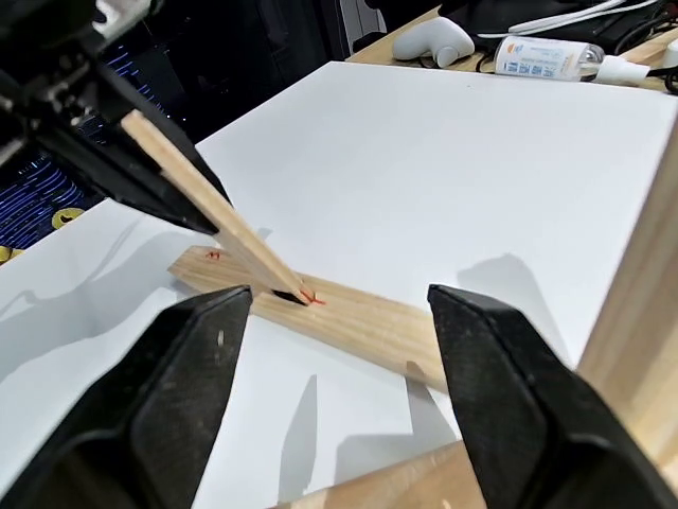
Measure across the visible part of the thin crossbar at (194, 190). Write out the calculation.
Real size: about 12.7 cm
Edges: (124, 117), (301, 303)
Size in pixels = sqrt((301 - 124)^2 + (303 - 117)^2) = 257 px
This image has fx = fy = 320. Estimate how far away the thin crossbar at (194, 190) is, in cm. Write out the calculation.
Distance from the camera = focal length * real size / size in pixels = 320 * 12.7 / 257 = 15.8 cm
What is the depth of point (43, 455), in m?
0.046
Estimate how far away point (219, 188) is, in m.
0.166
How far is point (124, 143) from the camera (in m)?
0.134
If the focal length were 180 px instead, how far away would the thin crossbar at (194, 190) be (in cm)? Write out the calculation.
Distance from the camera = focal length * real size / size in pixels = 180 * 12.7 / 257 = 8.9 cm
